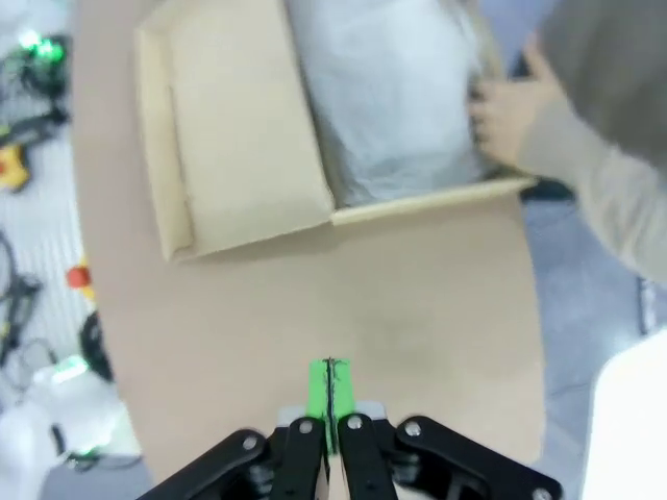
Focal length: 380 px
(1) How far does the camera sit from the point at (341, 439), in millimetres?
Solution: 95 millimetres.
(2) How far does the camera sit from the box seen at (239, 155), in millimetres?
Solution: 384 millimetres.
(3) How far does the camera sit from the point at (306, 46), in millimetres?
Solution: 375 millimetres.
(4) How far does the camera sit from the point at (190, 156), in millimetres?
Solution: 446 millimetres.
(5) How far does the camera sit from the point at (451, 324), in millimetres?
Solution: 457 millimetres.
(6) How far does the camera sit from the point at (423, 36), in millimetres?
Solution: 335 millimetres.
